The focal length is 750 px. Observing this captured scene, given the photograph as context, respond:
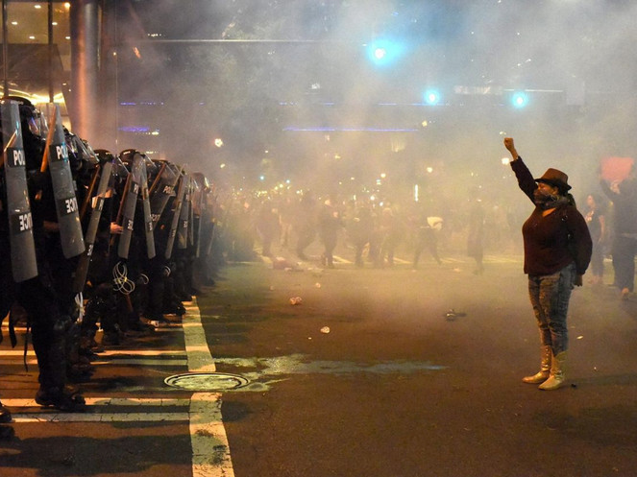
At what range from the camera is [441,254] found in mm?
22025

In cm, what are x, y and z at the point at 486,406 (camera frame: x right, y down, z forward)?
(111, 111, 503)

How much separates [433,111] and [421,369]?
19.0 meters

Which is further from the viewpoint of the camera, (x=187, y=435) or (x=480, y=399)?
(x=480, y=399)

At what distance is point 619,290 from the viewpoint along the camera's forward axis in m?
11.9

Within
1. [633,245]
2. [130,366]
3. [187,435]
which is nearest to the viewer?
[187,435]

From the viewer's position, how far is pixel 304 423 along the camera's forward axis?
453 cm

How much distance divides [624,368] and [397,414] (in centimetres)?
264

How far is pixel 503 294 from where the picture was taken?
11906 mm

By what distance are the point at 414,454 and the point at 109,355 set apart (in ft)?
11.6

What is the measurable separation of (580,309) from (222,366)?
19.0 feet

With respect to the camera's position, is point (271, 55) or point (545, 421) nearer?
point (545, 421)

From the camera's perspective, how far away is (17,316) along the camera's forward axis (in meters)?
5.29

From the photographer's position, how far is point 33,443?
4001mm

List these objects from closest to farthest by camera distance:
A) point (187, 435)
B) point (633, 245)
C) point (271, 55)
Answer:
point (187, 435) < point (633, 245) < point (271, 55)

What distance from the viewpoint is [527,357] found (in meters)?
6.82

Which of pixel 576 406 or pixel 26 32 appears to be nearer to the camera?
pixel 576 406

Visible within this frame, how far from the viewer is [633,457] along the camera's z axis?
408 cm

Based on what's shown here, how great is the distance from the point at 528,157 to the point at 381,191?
1012cm

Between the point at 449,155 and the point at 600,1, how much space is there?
681 inches

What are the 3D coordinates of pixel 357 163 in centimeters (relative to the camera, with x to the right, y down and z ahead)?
(167, -318, 3211)

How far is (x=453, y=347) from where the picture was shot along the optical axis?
7199 millimetres

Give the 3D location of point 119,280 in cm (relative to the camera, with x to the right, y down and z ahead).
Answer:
(-185, 39, 699)
